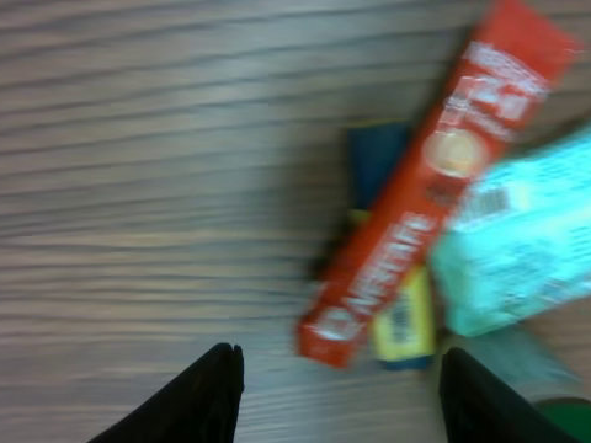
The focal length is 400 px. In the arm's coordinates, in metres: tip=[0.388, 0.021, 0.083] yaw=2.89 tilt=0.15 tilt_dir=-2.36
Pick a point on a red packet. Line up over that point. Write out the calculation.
Red packet: pixel (521, 51)
Going straight down, the gripper lands at: (328, 238)
Gap right in the image ≈ 0.064 m
Gap up in the image ≈ 0.077 m
Image right, in the arm's axes = (cos(yaw), sin(yaw)) = (cos(2.89), sin(2.89)) = (-0.969, 0.249)
Image up, in the arm's axes = (-sin(yaw), cos(yaw)) = (-0.249, -0.969)
Move = gap right * image right + gap up * image up = 0.064 * (-0.969, 0.249) + 0.077 * (-0.249, -0.969) = (-0.081, -0.059) m
Target = tip + move = (0.388, 0.021) + (-0.081, -0.059) = (0.307, -0.038) m
Distance to move = sqrt((-0.081)^2 + (-0.059)^2) = 0.100 m
Lined up before moving (within 0.02 m)? 0.100 >= 0.02, so no
